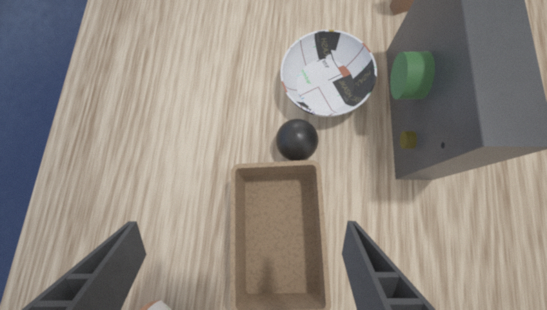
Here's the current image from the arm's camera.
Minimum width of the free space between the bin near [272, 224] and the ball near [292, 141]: 0.2 inches
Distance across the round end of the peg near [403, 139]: 0.6 inches
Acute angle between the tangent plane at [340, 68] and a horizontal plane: 0 deg
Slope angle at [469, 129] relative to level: 90 deg
